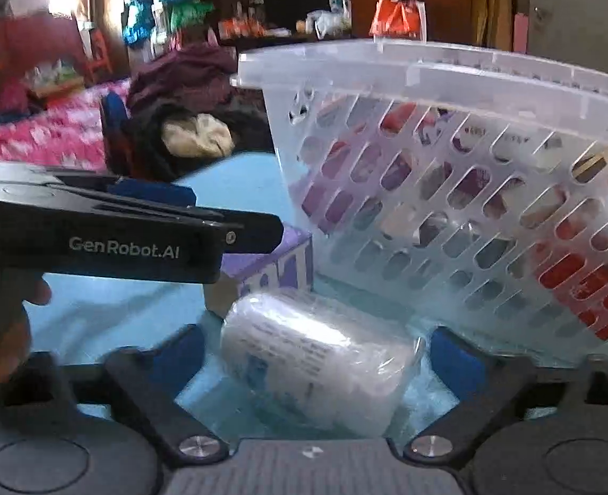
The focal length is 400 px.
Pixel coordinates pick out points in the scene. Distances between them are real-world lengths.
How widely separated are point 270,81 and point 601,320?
0.195 m

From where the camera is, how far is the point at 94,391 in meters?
0.077

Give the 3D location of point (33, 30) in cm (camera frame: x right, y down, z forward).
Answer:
(-201.5, -156.1, 207.2)

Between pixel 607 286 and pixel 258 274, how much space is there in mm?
162

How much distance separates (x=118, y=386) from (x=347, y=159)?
0.469 ft

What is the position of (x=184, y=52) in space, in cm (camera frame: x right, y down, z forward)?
(-44.1, -70.5, 127.3)

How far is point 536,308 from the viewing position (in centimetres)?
16.1

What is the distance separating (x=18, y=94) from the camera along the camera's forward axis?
6.756ft

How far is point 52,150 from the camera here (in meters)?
1.150

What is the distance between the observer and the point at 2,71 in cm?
198.8

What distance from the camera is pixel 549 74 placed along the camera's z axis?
0.234m

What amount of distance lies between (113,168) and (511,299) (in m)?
1.040

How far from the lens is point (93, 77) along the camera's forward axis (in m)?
2.736

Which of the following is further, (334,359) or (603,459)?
(334,359)

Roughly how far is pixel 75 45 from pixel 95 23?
2.017 feet

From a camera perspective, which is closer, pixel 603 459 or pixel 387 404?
pixel 603 459

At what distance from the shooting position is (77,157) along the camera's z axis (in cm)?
108.2

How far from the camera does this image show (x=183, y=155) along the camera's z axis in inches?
36.41

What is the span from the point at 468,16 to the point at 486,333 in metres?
2.332

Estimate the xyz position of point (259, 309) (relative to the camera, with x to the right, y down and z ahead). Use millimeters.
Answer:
(-15, 20, 130)

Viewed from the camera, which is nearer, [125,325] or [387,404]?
[387,404]

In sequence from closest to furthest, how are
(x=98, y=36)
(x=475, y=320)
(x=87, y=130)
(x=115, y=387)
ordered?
(x=115, y=387) → (x=475, y=320) → (x=87, y=130) → (x=98, y=36)

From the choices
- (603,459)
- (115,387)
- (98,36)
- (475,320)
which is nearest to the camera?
(603,459)
